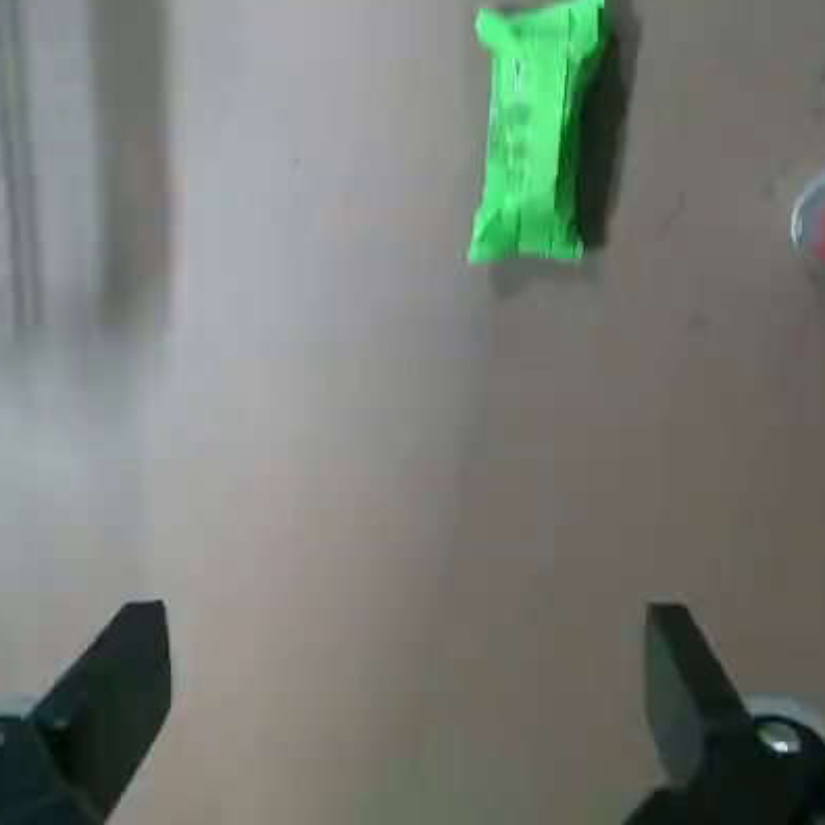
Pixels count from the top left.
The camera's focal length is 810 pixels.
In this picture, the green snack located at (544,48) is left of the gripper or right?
Going by the photo, right.
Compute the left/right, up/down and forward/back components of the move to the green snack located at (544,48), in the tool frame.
It's 4.7 cm right, 15.4 cm up and 22.1 cm forward in the gripper's frame.
